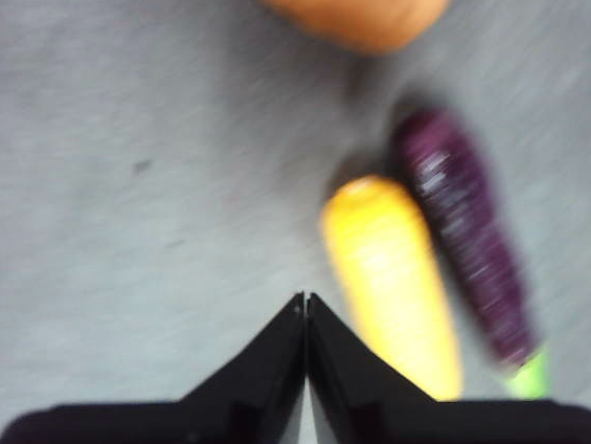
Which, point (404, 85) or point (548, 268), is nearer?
point (404, 85)

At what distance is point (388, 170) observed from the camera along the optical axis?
248 mm

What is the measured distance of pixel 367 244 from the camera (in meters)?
0.210

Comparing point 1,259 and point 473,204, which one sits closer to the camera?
point 1,259

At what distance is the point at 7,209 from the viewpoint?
20.3 cm

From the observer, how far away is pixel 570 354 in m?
0.296

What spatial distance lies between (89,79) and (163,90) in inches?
1.20

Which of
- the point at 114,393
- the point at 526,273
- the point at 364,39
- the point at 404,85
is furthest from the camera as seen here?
the point at 526,273

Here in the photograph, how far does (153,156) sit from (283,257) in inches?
3.08

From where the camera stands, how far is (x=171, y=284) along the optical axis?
0.736ft

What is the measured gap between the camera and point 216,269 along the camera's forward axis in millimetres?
229

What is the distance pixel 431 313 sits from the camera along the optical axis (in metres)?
0.226

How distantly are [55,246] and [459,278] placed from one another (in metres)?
0.193

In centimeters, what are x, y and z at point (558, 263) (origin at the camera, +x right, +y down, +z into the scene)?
(15.8, 2.5, 28.4)

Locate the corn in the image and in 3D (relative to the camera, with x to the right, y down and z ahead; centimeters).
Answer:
[392,281], at (4.4, 2.7, 21.5)

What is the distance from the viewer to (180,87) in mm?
216

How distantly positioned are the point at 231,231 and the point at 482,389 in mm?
178

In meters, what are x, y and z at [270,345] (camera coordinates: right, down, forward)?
(-0.005, 0.026, 0.099)
